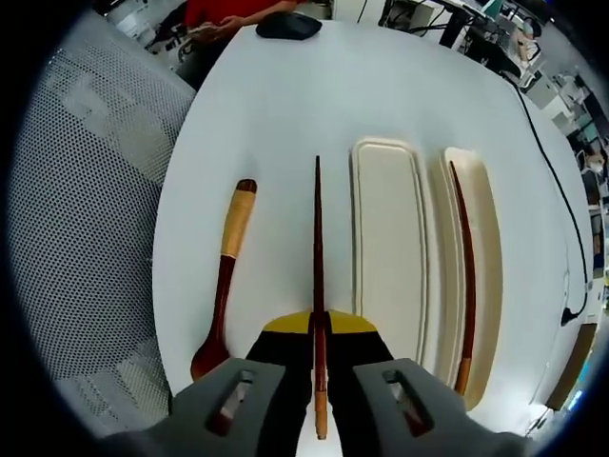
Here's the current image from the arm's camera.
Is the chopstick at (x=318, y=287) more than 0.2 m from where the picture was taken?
Nope
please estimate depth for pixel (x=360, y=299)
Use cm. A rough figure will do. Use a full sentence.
Seen from the camera, pixel (x=360, y=299) lies at a depth of 12 cm.
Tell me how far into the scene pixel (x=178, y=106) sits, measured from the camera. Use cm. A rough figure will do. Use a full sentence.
In camera coordinates, pixel (x=178, y=106) has a depth of 16 cm.
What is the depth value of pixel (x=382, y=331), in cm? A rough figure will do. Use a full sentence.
From the viewpoint of this photo, pixel (x=382, y=331) is 12 cm away.
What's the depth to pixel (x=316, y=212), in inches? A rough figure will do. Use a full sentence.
Seen from the camera, pixel (x=316, y=212) lies at a depth of 5 in.
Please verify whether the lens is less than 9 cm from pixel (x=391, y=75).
Nope
